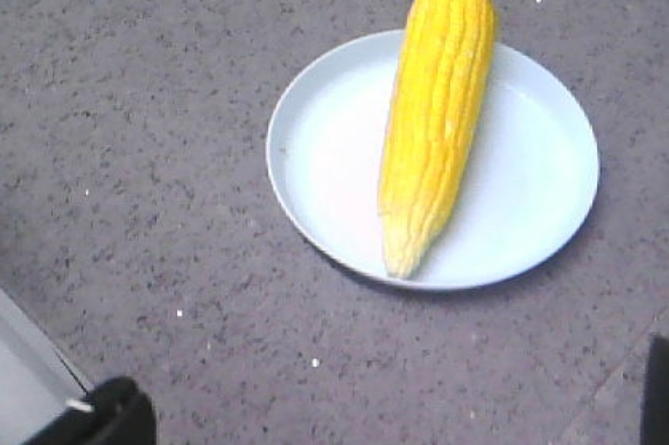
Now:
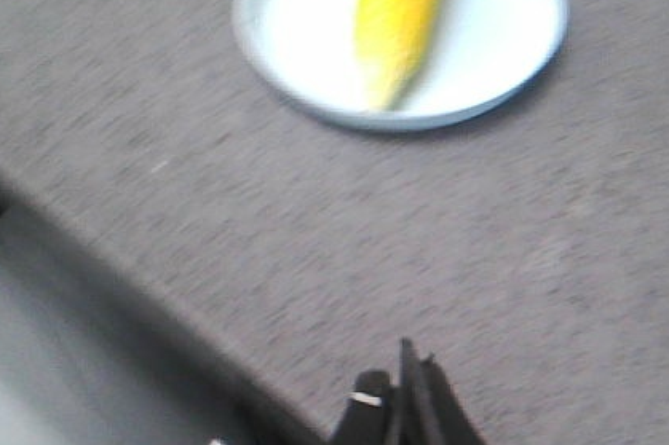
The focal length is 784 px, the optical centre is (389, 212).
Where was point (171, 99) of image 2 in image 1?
[195, 235]
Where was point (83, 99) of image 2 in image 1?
[107, 230]
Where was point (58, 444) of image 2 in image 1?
hidden
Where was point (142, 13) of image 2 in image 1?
[172, 130]
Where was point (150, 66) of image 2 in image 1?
[176, 193]
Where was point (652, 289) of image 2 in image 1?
out of view
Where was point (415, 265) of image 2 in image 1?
out of view
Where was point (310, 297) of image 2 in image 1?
out of view
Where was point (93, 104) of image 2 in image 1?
[116, 236]
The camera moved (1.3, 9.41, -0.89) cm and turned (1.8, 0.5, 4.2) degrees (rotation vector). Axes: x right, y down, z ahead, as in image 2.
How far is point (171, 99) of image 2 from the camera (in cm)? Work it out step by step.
Same point in image 1: (195, 235)
Lens distortion: small
Corrected for the turn = (195, 235) rotated by (-1.8, -0.5, -4.2) degrees = (191, 274)
Parallax in y = 274 − 99 = 175 px
Pixels from centre = 274 − 212 = 62 px
Depth = (focal length × move down − pixels from centre × move ahead) ÷ parallax = (784 × 9.41 − 62 × (-0.89)) ÷ 175 = (7377.44 − (-55.18)) ÷ 175 = 7432.62 ÷ 175 = 42.5 cm
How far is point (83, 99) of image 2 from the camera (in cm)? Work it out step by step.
Same point in image 1: (107, 230)
Lens distortion: small
Corrected for the turn = (107, 230) rotated by (-1.8, -0.5, -4.2) degrees = (102, 276)
Parallax in y = 276 − 99 = 177 px
Pixels from centre = 276 − 212 = 64 px
Depth = (focal length × move down − pixels from centre × move ahead) ÷ parallax = (784 × 9.41 − 64 × (-0.89)) ÷ 177 = (7377.44 − (-56.96)) ÷ 177 = 7434.4 ÷ 177 = 42.0 cm
